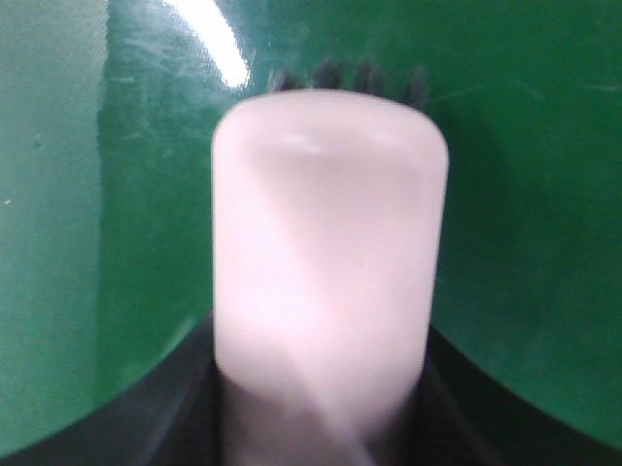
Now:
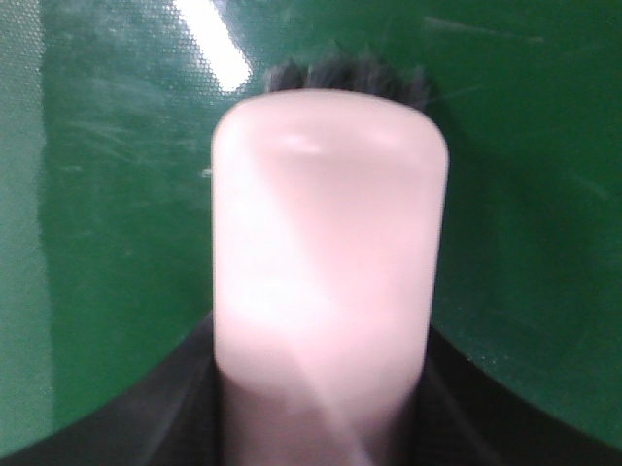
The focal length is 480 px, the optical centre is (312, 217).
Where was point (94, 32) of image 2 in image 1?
out of view
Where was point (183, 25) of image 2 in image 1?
out of view
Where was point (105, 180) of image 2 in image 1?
[151, 92]
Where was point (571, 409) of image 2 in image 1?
[520, 283]
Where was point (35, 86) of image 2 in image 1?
[99, 14]
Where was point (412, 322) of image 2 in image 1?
moved
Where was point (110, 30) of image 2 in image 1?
out of view
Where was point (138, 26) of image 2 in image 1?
out of view
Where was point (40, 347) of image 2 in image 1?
[90, 238]
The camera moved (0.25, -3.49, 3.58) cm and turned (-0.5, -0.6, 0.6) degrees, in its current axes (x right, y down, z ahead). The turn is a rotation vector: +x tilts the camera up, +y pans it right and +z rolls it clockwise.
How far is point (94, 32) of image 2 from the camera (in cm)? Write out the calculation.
Same point in image 1: out of view, so can't triangulate
Estimated depth ≈ 12.4 cm
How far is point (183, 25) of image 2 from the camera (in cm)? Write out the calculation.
Same point in image 1: out of view, so can't triangulate
Estimated depth ≈ 12.1 cm
